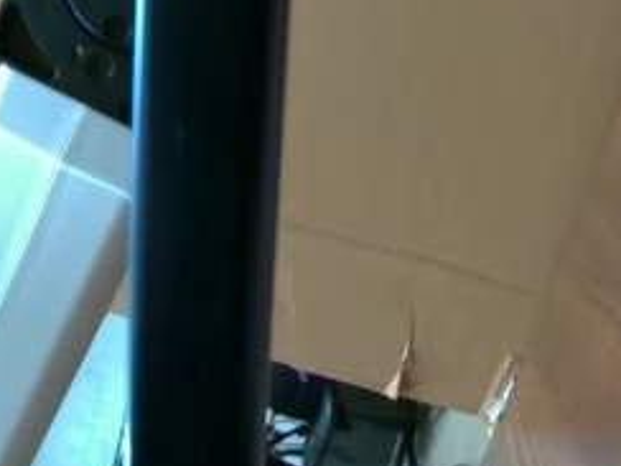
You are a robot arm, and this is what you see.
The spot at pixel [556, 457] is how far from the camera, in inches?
Approximately 28.2in
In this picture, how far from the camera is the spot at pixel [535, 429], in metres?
Approximately 0.768m
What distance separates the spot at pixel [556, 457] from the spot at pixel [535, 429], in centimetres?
Approximately 5.2cm
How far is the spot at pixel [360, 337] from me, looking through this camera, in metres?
Approximately 0.875m
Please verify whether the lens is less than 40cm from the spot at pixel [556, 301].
No
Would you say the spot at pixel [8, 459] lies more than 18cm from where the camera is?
Yes
